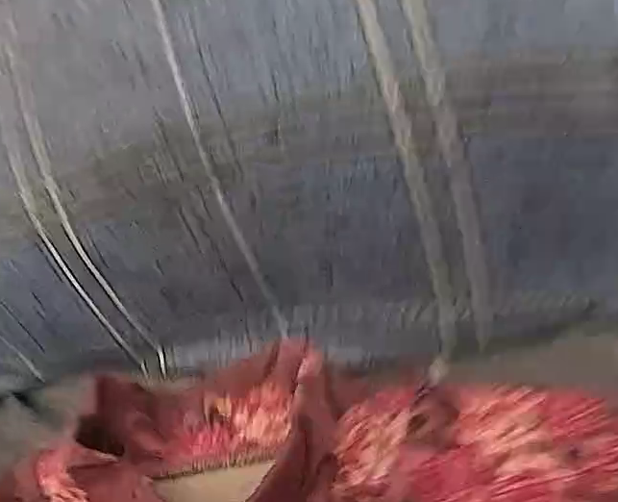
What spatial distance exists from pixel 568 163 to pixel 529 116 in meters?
0.020

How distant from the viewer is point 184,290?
0.230m

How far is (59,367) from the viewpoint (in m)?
0.261

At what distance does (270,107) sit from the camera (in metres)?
0.195

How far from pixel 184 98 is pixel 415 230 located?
91 millimetres

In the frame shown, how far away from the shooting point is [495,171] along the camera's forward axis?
7.34 inches

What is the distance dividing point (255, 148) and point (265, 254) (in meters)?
0.039

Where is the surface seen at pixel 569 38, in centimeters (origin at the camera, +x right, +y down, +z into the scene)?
(8.0, -6.9, 16.5)

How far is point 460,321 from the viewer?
0.214 m

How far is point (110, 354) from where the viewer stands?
0.252m

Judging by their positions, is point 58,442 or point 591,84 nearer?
point 591,84

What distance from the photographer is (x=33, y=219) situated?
0.234 meters

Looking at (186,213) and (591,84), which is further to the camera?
(186,213)

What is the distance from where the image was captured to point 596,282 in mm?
197

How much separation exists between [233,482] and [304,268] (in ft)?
0.272

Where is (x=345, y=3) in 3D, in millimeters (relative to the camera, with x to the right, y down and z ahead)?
(12, -80, 179)

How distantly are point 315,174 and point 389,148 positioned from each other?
27 mm

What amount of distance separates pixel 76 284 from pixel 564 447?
20.0 cm

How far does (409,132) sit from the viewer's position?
7.40 inches

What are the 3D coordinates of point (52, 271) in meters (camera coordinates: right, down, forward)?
(-0.110, 0.006, 0.241)

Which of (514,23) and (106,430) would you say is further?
(106,430)
